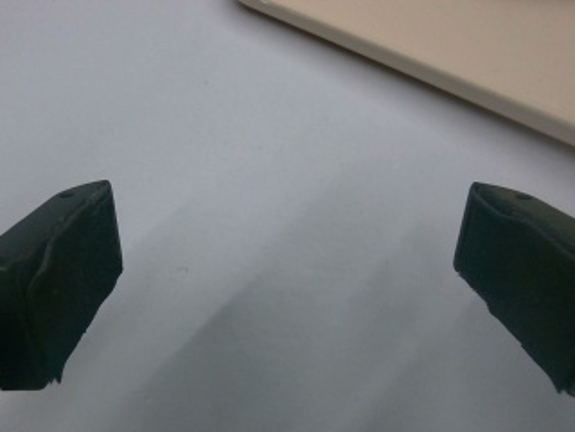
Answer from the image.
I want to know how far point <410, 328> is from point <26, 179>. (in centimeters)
About 15.6 centimeters, straight-line.
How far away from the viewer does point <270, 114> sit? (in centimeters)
Looks like 16.3 centimeters.
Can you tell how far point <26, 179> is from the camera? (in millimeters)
That's 154 millimeters.
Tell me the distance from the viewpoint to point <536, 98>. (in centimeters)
Close to 14.9 centimeters.
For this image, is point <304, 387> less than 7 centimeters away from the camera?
No
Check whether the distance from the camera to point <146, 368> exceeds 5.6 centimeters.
Yes
